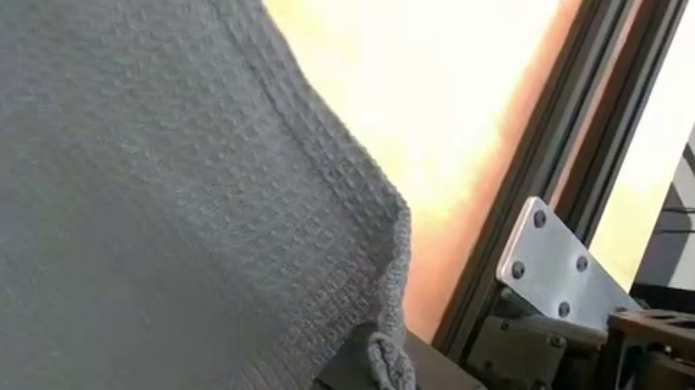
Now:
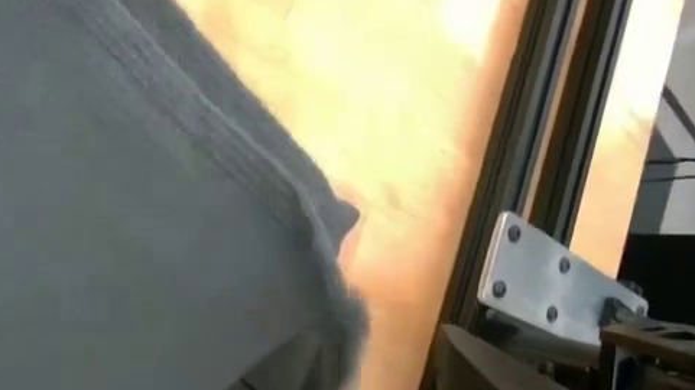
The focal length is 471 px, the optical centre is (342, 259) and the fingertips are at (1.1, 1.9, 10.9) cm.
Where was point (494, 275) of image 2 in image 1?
[516, 254]
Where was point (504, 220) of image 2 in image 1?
[532, 203]
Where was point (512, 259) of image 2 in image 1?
[534, 243]
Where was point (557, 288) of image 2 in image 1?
[572, 284]
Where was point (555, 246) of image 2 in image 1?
[576, 242]
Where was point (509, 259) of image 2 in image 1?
[531, 242]
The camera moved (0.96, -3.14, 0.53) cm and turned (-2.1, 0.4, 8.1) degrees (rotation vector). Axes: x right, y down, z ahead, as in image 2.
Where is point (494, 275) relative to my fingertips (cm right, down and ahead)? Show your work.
Same point in image 1: (516, 254)
Lens distortion: small
With the camera's turn undone = (516, 254) rotated by (2.1, -0.4, -8.1) degrees = (509, 213)
Shift in y = 213 − 275 = -62 px
Pixels from centre = 213 − 259 = -46 px
Depth = (focal length × move down − pixels from centre × move ahead) ÷ shift = (471 × (-3.14) − (-46) × 0.53) ÷ (-62) = (-1478.94 − (-24.38)) ÷ (-62) = -1454.56 ÷ (-62) = 23.5 cm
Right of the camera = (x − centre x) × depth ÷ focal length = (494 − 342) × 23.5 ÷ 471 = 7.6 cm
Down from the camera = (y − centre y) × depth ÷ focal length = (275 − 259) × 23.5 ÷ 471 = 0.8 cm
Offset = (right, down, depth) − fingertips = (7.6, 0.8, 23.5) − (1.1, 1.9, 10.9) = (6.5, -1.1, 12.6) cm
Would closing now pinch that exact spot? no
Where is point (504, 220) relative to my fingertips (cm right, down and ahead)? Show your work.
Same point in image 1: (532, 203)
Lens distortion: small
With the camera's turn undone = (532, 203) rotated by (2.1, -0.4, -8.1) degrees = (518, 160)
Shift in y = 160 − 220 = -60 px
Pixels from centre = 160 − 259 = -99 px
Depth = (focal length × move down − pixels from centre × move ahead) ÷ shift = (471 × (-3.14) − (-99) × 0.53) ÷ (-60) = (-1478.94 − (-52.47)) ÷ (-60) = -1426.47 ÷ (-60) = 23.8 cm
Right of the camera = (x − centre x) × depth ÷ focal length = (504 − 342) × 23.8 ÷ 471 = 8.2 cm
Down from the camera = (y − centre y) × depth ÷ focal length = (220 − 259) × 23.8 ÷ 471 = -2.0 cm
Offset = (right, down, depth) − fingertips = (8.2, -2.0, 23.8) − (1.1, 1.9, 10.9) = (7.1, -3.9, 12.9) cm
Would closing now pinch that exact spot? no
